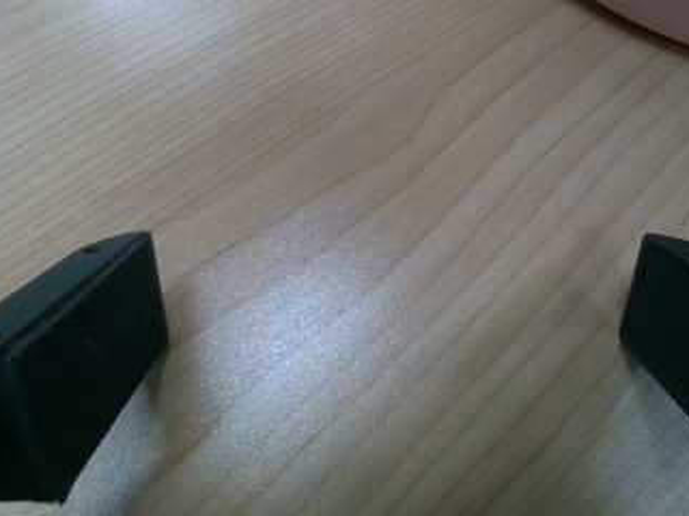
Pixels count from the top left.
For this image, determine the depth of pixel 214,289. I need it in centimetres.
10.3 cm.
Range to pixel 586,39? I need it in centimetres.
13.0 cm.
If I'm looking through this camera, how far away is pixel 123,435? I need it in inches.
3.6 in.
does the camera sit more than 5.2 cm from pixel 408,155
Yes.
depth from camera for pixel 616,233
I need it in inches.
4.2 in.
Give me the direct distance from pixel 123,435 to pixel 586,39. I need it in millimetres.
153 mm.
